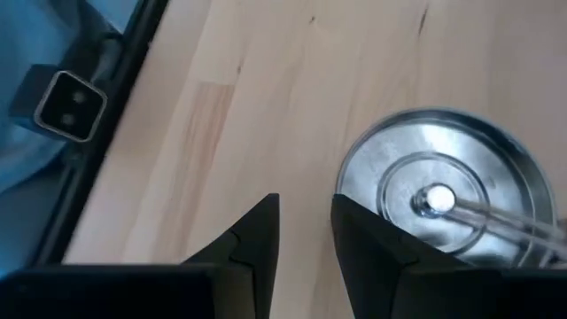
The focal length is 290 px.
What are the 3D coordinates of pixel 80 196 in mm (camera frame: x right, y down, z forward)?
(-161, 30, 228)

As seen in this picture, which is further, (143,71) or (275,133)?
(143,71)

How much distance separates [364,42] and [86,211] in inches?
10.01

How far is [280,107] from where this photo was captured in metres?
0.220

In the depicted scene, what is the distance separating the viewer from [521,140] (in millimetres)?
187

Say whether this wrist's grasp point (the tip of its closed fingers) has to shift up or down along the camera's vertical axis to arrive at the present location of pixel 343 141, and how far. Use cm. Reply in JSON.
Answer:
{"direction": "up", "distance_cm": 3.1}

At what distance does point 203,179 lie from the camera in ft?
0.705

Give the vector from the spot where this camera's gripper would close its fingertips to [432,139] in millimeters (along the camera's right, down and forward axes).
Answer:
(55, -27, 16)

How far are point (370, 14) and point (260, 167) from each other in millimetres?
150

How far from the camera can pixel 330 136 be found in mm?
208

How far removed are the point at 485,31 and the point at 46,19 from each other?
331 mm

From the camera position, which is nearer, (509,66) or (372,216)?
(372,216)

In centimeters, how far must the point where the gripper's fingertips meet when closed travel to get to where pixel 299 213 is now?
9.0

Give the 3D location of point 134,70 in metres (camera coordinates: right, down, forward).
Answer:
(-0.129, -0.077, 0.250)

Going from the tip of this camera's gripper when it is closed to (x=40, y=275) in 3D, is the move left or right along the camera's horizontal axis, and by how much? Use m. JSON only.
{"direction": "left", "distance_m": 0.039}

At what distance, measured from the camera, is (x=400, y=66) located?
0.699ft

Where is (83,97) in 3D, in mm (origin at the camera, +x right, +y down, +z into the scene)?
(-151, -46, 218)

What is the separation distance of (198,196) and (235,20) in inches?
6.00

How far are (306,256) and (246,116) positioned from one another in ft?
0.365

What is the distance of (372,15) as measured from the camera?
22.8 cm

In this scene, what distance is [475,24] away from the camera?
0.212 metres

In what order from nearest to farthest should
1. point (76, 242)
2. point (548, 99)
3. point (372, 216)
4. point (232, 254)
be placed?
1. point (232, 254)
2. point (372, 216)
3. point (548, 99)
4. point (76, 242)

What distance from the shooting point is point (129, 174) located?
0.743 ft

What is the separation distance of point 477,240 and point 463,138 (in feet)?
0.138

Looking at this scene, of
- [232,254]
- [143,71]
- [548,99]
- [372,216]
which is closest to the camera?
[232,254]

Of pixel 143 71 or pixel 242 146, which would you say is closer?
pixel 242 146

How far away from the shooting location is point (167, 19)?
26.1 centimetres
